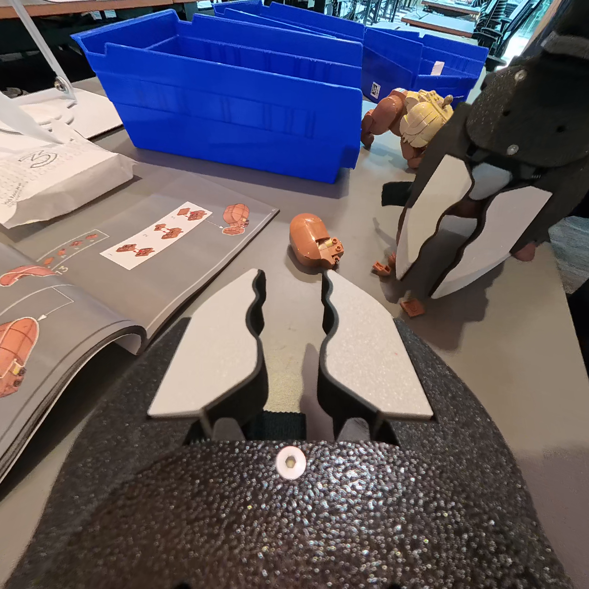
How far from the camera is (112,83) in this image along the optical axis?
0.262m

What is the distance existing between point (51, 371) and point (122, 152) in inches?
11.89

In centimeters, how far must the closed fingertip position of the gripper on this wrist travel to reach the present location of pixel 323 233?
9.3

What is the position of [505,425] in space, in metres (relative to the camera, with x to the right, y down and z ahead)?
(0.143, 0.089, 0.168)

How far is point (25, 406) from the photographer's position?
0.397 ft

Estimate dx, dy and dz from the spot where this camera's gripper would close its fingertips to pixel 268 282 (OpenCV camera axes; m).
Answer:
(-0.022, 0.001, 0.075)

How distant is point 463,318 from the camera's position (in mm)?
216

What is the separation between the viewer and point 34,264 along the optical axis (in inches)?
6.61

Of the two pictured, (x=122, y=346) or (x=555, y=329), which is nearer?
(x=122, y=346)

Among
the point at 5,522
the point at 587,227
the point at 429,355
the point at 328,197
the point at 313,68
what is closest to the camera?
the point at 429,355

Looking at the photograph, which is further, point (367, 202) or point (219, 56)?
point (219, 56)

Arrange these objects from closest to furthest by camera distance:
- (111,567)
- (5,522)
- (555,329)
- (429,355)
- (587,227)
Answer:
(111,567)
(429,355)
(5,522)
(555,329)
(587,227)

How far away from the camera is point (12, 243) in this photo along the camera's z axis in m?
0.212

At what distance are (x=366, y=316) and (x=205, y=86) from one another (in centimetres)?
29.2

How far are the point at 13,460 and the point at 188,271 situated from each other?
0.141 m

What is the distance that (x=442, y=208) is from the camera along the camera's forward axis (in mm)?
178

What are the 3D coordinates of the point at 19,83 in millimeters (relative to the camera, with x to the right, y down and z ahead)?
(-1533, -1178, 1379)

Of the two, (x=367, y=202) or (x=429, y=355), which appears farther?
(x=367, y=202)

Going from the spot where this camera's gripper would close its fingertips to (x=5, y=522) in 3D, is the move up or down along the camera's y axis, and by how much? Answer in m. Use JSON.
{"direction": "down", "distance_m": 0.119}

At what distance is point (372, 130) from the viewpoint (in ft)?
1.206

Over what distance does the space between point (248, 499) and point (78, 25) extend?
2.123m

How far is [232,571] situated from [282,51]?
52.9cm

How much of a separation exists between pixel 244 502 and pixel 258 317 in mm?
67

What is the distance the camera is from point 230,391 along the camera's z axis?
0.217ft

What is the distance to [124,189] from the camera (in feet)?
0.886

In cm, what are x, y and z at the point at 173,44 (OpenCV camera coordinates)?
(-17.7, -36.6, 36.2)

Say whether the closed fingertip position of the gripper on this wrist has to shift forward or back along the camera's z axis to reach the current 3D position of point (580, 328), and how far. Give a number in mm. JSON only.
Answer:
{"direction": "forward", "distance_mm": 84}
